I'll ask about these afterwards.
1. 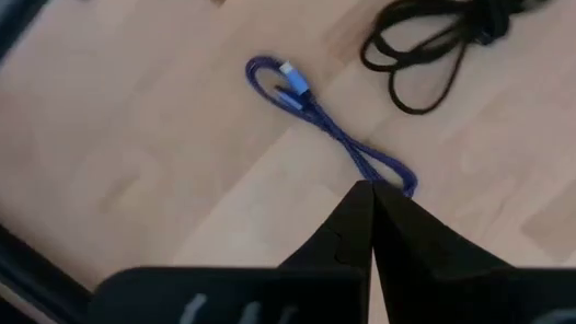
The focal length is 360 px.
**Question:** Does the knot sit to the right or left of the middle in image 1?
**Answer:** Right

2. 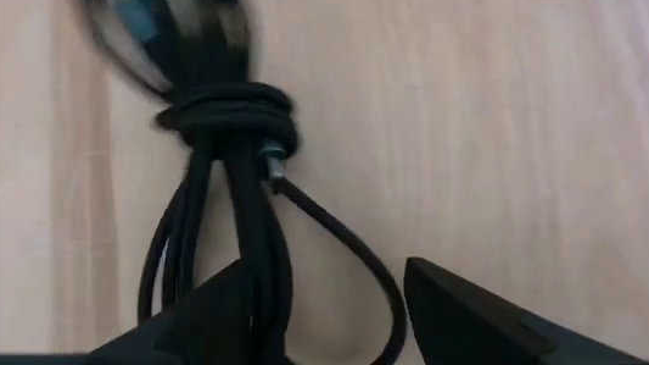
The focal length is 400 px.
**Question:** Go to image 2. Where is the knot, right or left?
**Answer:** Left

